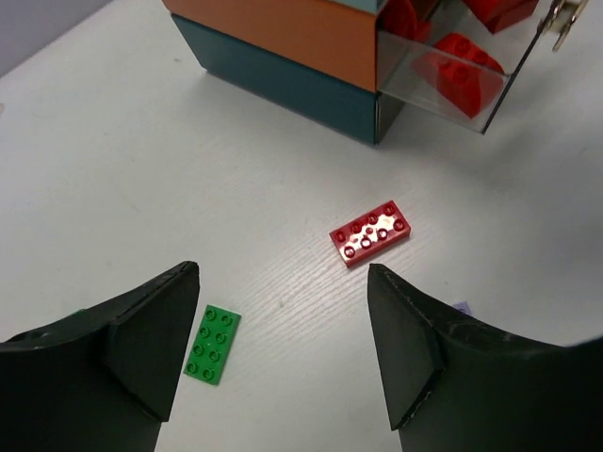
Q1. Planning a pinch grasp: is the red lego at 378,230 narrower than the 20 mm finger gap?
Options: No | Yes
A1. No

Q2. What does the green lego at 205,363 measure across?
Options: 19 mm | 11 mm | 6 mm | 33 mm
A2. 33 mm

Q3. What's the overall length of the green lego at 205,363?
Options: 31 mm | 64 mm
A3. 64 mm

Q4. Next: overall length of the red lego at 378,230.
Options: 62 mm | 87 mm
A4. 62 mm

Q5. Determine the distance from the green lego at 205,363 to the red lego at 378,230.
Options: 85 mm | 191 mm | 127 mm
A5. 191 mm

